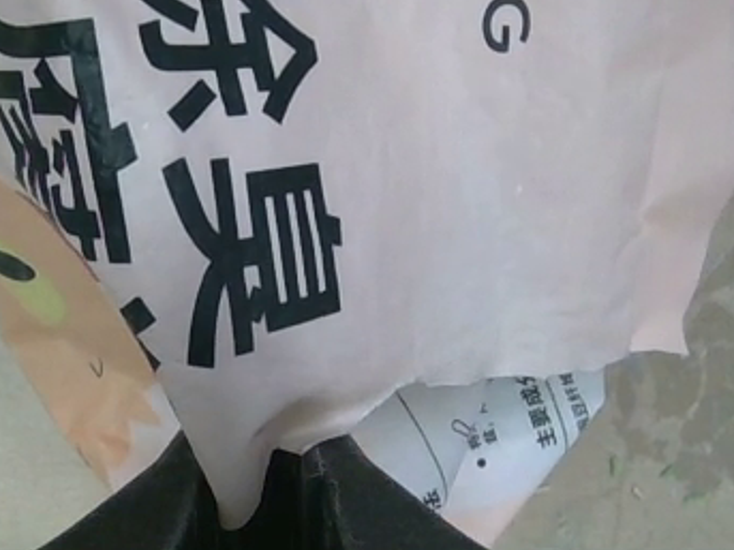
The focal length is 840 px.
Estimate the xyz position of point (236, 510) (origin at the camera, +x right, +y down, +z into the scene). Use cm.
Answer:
(-1.6, 2.9, 10.1)

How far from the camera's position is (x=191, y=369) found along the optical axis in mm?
94

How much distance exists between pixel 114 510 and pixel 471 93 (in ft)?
0.23

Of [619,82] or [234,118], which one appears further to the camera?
[619,82]

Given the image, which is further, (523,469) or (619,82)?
(523,469)

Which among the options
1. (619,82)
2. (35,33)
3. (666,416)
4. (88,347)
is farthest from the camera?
(666,416)

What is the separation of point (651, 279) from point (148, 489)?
87 mm

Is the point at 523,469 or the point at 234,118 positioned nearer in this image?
the point at 234,118

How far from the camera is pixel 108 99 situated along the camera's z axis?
0.09m

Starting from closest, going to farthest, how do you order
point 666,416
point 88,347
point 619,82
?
1. point 619,82
2. point 88,347
3. point 666,416

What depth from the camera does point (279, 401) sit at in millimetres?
102

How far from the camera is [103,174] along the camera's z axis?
0.09m

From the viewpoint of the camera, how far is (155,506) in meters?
0.09

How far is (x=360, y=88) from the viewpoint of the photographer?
0.10 m

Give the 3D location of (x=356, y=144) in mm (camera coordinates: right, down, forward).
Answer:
(-2, -16, 105)

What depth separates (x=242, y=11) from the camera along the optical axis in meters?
0.09

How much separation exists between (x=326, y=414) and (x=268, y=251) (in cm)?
2.4

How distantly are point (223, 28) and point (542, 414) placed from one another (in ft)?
0.38

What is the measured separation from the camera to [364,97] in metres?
0.10

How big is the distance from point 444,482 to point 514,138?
70mm

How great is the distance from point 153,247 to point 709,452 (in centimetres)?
26.6

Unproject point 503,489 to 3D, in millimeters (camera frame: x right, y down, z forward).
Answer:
(27, 44, 173)

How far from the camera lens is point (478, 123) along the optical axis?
0.12 meters
